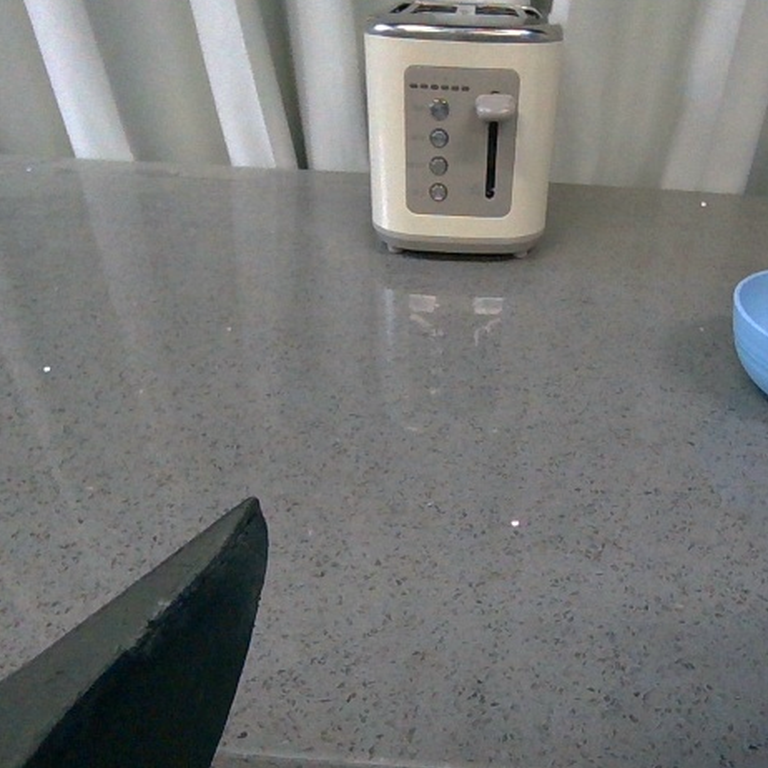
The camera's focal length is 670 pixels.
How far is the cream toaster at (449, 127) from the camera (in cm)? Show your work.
Real size ≈ 14.0 cm
Edges: (369, 124), (552, 131)
Size in the image = √((552 - 369)² + (131 - 124)²) = 183 px
Depth = focal length · real size / size in the image = 670 · 14.0 / 183 = 51.3 cm
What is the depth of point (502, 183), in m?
0.520
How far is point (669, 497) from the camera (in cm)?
32.1
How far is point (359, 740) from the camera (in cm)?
21.5
